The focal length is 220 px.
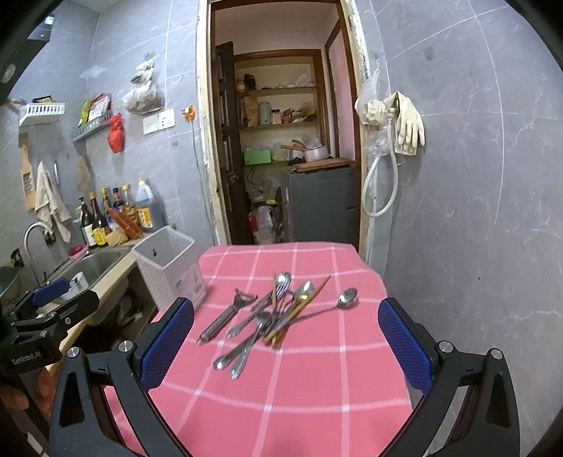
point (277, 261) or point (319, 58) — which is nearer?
point (277, 261)

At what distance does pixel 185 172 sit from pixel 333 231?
0.99 metres

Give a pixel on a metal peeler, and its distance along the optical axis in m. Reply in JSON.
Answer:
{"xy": [226, 315], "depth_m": 0.393}

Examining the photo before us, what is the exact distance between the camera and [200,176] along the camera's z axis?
0.91 meters

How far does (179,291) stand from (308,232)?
1.12 m

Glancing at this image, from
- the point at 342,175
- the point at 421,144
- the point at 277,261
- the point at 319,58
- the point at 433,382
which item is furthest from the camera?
the point at 319,58

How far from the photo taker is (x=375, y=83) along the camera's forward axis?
0.72m

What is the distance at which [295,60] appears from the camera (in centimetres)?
176.4

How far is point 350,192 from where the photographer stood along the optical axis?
1352 millimetres

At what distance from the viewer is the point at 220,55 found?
4.372ft

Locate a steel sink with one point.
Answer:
[95,262]

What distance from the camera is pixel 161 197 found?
0.94 metres

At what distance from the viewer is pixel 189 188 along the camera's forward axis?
92.9 centimetres

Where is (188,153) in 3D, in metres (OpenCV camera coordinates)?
(-0.413, -0.339, 0.871)

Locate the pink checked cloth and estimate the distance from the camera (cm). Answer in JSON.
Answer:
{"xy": [304, 395], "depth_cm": 23.0}

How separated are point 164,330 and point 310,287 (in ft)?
1.29

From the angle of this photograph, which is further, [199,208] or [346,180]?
[346,180]

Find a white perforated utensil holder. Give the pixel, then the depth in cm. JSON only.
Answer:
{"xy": [169, 269], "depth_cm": 34.9}

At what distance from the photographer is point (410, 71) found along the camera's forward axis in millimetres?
564

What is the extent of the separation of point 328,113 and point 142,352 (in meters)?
2.22

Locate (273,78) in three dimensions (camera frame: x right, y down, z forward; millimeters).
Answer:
(-85, -1570, 1878)
